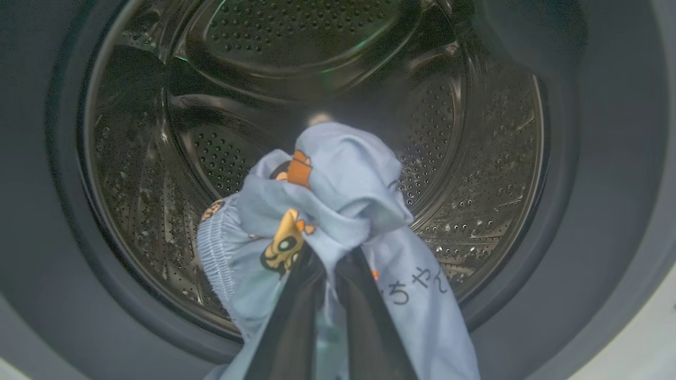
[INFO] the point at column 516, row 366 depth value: 14.4 centimeters
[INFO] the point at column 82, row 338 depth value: 13.0 centimeters
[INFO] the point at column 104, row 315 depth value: 15.1 centimeters
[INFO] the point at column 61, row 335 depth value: 12.0 centimeters
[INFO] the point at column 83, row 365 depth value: 12.2 centimeters
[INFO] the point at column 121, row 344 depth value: 15.0 centimeters
